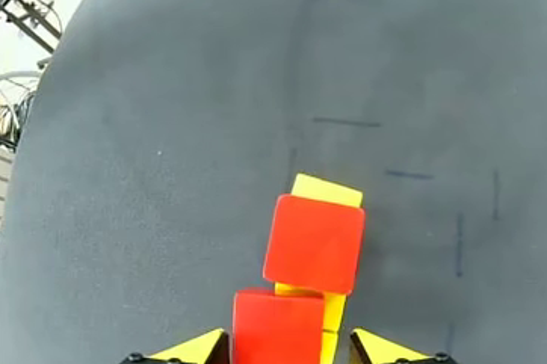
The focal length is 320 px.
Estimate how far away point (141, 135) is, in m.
0.246
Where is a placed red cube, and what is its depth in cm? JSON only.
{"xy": [315, 236], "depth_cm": 10.5}
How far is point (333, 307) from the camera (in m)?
0.130
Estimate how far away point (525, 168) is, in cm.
21.6
